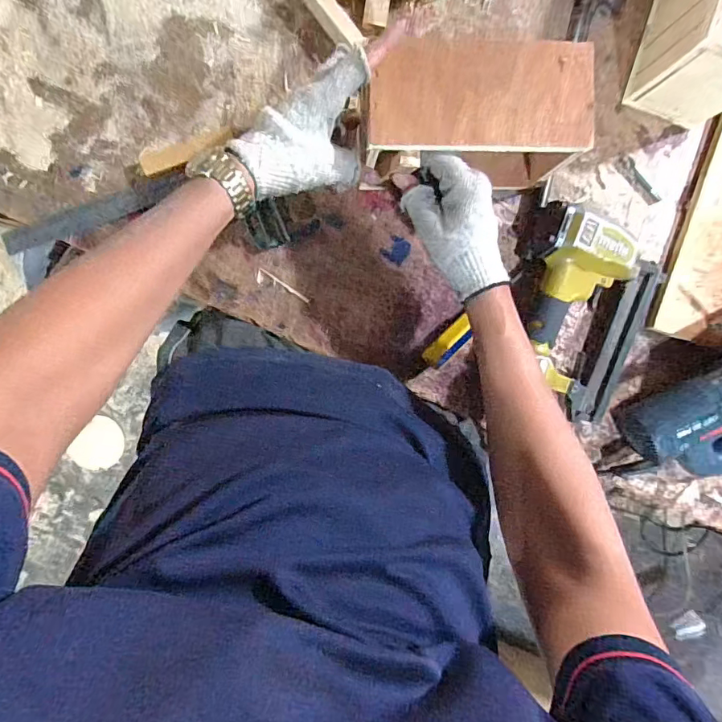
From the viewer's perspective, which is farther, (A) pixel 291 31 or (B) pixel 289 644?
(A) pixel 291 31

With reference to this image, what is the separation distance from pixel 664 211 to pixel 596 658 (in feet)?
1.57

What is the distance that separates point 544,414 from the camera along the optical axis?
1.244ft

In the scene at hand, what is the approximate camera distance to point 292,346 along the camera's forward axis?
483 millimetres

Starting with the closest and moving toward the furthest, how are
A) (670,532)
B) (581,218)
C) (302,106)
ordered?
(302,106) → (581,218) → (670,532)

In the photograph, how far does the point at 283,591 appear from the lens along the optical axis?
0.26m

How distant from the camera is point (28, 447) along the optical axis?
282 millimetres

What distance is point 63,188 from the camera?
0.48 meters

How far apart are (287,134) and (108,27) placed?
0.836 feet

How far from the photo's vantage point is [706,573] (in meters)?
1.28

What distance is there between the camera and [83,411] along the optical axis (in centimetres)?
31.6

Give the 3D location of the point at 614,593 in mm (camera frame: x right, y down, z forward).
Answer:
(173, 159, 321)

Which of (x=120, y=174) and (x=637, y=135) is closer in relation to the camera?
(x=120, y=174)

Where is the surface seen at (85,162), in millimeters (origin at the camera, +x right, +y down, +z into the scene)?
(-280, -202, 478)

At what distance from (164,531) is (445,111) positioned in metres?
0.38

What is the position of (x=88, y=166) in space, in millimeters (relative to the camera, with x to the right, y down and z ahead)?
(-276, -198, 478)

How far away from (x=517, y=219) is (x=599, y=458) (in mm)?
288

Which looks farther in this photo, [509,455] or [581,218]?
[581,218]

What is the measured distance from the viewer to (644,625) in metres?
0.31

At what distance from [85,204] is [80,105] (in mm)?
96

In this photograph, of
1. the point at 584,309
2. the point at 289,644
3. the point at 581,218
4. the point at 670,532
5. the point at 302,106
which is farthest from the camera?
the point at 670,532

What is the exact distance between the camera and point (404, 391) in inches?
18.24

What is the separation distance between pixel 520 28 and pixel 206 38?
331mm
